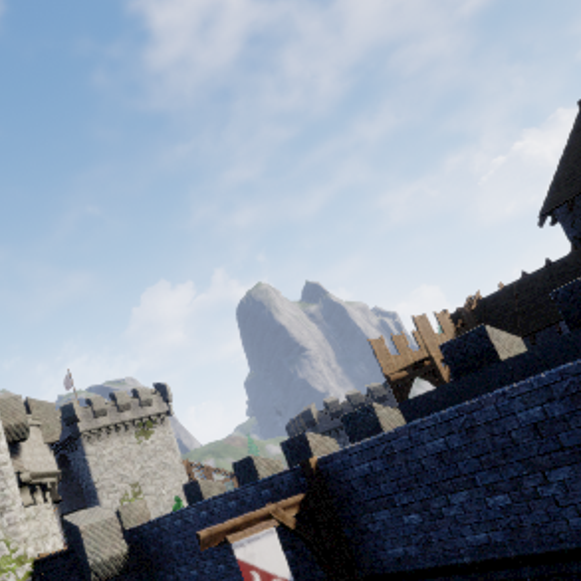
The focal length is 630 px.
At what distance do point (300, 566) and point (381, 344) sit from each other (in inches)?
891

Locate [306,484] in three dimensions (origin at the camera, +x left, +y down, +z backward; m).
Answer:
(-0.27, 4.45, -14.37)

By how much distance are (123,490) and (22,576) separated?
38.3 m

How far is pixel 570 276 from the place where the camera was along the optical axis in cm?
3685

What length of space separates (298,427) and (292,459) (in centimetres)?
5229

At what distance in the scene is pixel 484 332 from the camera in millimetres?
15999

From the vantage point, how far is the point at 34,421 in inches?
1033

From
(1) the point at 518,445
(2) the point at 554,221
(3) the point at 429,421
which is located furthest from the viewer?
(2) the point at 554,221

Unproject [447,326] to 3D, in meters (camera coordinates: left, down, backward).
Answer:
(-7.88, 2.07, -35.50)

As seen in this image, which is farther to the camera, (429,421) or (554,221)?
(554,221)

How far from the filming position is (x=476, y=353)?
53.0 feet

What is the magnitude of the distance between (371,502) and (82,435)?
46.8 meters

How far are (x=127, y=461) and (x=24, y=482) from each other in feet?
112

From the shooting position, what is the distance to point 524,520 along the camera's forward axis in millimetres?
10954

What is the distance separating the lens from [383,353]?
36.3 m

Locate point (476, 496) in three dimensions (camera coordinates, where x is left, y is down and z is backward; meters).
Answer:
(-3.11, 3.62, -11.51)

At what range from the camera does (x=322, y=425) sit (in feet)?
223

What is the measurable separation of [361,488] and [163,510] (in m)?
48.1

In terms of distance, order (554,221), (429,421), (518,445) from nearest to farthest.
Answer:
(518,445)
(429,421)
(554,221)

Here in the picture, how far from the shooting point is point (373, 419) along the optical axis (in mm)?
18419

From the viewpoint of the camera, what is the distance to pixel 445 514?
1197cm

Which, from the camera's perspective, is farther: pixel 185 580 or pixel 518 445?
pixel 185 580
